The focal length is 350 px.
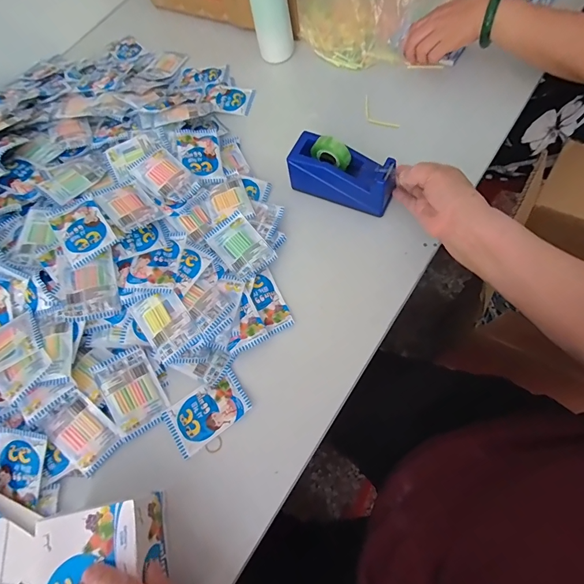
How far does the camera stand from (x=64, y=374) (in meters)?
0.416

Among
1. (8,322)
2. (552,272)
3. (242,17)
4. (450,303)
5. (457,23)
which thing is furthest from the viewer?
(450,303)

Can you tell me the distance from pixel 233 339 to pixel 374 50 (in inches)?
22.27

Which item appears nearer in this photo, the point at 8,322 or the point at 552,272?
the point at 552,272

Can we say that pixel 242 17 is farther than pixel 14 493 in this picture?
Yes

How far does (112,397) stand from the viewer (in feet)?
1.421

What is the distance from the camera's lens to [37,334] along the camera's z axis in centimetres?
43.9

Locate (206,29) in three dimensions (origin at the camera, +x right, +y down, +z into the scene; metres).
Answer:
(-0.196, -0.599, 0.792)

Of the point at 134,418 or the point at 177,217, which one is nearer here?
the point at 134,418

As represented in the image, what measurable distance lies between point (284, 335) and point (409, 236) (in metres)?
0.222

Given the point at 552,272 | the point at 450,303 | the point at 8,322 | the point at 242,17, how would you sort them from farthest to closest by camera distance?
1. the point at 450,303
2. the point at 242,17
3. the point at 8,322
4. the point at 552,272

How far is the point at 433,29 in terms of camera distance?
54.5 centimetres

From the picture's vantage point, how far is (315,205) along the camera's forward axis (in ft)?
1.718

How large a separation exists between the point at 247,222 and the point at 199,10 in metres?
0.574

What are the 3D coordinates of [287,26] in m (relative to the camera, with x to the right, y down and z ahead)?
(-0.009, -0.480, 0.628)

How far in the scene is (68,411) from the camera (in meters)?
0.424

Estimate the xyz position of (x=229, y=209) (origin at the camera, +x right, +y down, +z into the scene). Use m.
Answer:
(-0.094, -0.124, 0.522)

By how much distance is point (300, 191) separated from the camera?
53.9 cm

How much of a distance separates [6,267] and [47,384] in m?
0.168

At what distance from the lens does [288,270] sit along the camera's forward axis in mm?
493

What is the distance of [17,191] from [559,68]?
2.711 feet

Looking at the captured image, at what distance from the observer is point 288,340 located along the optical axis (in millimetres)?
470

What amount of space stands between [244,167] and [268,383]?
350 mm
